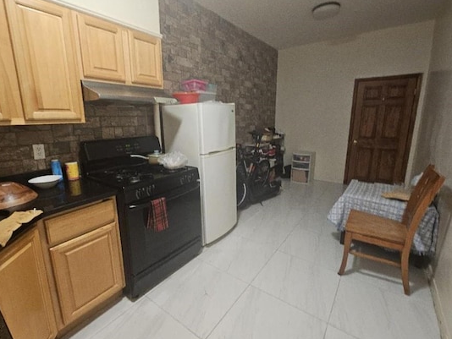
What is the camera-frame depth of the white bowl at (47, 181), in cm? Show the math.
Edge pixels: (28, 183), (62, 177)
Actual size across the line of sight ≈ 23.7 cm
Size in pixels = √((62 - 28)² + (183 - 177)²) = 35 px
Focal length ≈ 220 px
Distance from the camera = focal length × actual size / size in pixels = 220 × 23.7 / 35 = 149.0 cm
